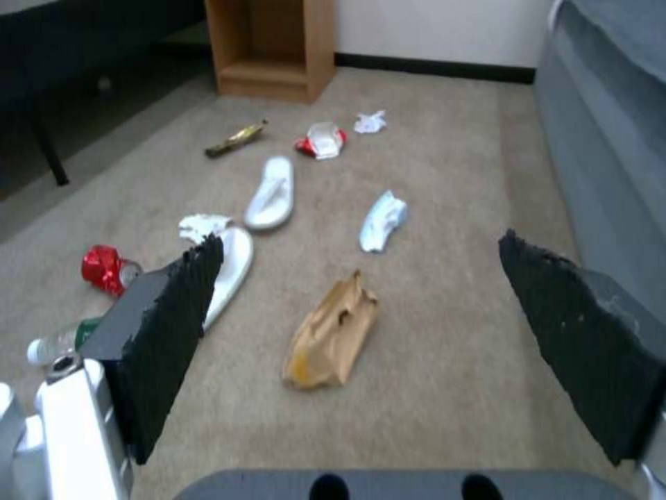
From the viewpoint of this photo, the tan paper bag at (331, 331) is 519 millimetres away.
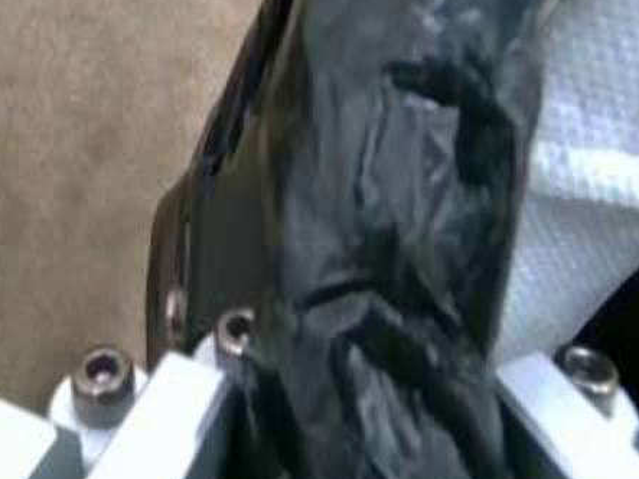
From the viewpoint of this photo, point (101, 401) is 90 millimetres away.
